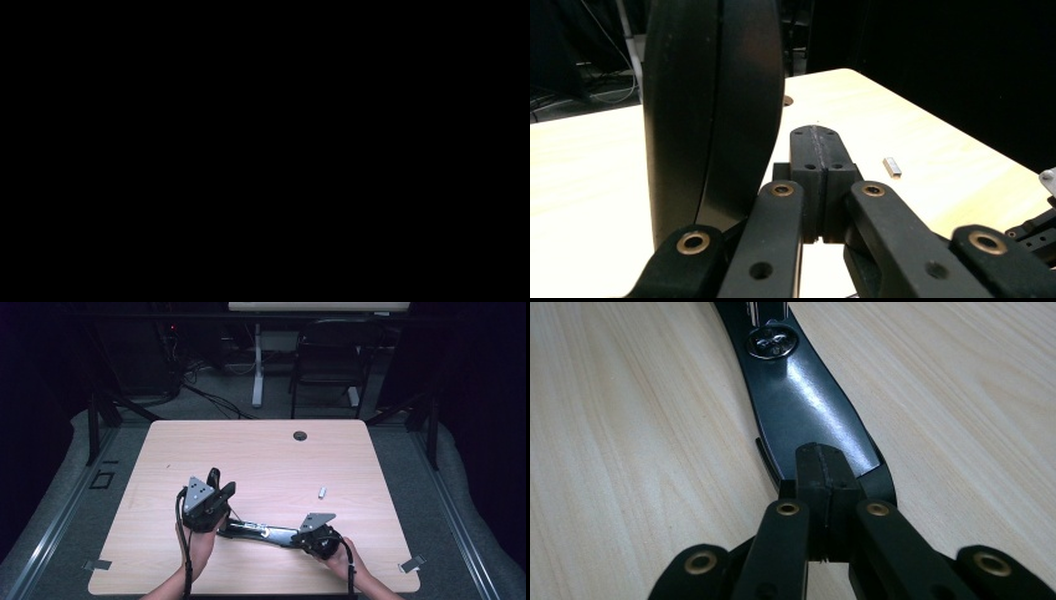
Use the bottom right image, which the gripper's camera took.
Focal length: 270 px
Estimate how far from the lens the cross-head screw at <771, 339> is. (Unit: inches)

5.5 inches or so.

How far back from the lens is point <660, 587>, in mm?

Estimated at 52 millimeters.

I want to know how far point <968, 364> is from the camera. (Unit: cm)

I'd estimate 16.0 centimeters.

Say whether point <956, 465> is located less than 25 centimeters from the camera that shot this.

yes

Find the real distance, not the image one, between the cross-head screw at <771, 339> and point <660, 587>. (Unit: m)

Roughly 0.123 meters.

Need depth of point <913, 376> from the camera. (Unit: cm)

The depth is 15.6 centimeters.

